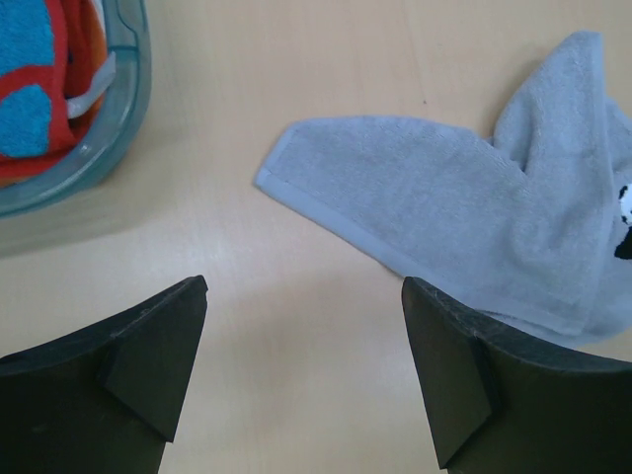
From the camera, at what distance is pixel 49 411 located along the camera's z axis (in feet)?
0.213

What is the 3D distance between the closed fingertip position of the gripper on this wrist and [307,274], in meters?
0.138

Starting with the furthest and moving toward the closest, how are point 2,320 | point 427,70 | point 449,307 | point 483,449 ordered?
point 427,70 → point 2,320 → point 449,307 → point 483,449

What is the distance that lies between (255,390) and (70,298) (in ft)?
0.473

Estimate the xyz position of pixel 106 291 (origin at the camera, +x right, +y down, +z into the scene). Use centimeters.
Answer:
(-14.9, 3.5, 27.0)

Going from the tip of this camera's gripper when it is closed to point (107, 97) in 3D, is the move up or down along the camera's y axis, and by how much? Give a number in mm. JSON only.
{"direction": "up", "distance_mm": 92}

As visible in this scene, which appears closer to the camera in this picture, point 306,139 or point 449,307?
point 449,307

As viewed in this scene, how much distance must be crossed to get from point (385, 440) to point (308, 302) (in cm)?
11.7

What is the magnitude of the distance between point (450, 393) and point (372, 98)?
25.6 cm

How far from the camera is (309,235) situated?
0.952 feet

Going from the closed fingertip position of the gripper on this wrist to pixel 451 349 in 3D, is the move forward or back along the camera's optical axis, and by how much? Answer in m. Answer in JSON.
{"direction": "back", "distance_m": 0.050}

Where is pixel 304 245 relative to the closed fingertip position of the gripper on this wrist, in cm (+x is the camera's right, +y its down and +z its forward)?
(-0.5, -1.4, 13.9)

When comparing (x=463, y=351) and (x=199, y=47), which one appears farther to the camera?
(x=199, y=47)

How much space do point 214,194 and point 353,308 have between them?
0.133 m

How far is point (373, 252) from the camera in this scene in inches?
11.55

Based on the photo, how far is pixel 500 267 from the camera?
0.285 meters

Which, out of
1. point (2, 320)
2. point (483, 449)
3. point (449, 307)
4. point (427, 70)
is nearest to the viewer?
point (483, 449)

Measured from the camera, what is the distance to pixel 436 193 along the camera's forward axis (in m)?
0.290

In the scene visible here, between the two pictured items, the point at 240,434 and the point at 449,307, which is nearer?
the point at 449,307

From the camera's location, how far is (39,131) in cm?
22.5

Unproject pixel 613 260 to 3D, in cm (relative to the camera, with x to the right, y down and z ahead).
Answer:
(24.1, 1.4, 31.2)

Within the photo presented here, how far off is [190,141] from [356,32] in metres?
0.159

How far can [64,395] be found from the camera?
0.069m

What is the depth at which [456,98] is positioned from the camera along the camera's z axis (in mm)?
313

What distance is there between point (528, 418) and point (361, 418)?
0.241 m

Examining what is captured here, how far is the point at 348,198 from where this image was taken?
0.962 ft

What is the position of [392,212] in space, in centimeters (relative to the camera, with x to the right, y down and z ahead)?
(5.6, -2.3, 29.5)
